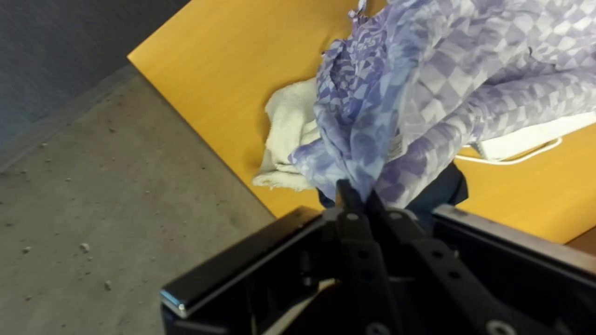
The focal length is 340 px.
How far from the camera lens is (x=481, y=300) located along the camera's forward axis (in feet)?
0.256

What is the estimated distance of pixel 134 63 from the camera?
56.4 cm

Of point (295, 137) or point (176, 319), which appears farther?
point (295, 137)

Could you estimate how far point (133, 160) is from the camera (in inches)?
18.43

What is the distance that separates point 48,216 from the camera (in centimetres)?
33.4

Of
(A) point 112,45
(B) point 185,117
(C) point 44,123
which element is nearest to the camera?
(C) point 44,123

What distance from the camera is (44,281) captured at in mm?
303

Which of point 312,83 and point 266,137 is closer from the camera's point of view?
point 312,83

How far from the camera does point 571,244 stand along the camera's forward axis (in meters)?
0.727

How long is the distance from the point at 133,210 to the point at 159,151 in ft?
0.407

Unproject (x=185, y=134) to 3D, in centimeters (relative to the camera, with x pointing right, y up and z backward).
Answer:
(-19.9, 6.0, -60.3)

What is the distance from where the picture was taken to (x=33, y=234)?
31.4cm

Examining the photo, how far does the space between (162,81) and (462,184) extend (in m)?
0.540

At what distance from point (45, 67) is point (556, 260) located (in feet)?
5.500

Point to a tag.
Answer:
(396, 148)

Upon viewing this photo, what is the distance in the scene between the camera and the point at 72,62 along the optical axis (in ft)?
4.333

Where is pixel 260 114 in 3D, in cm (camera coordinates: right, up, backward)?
(-6.7, 9.6, -61.0)

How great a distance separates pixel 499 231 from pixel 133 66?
0.608m
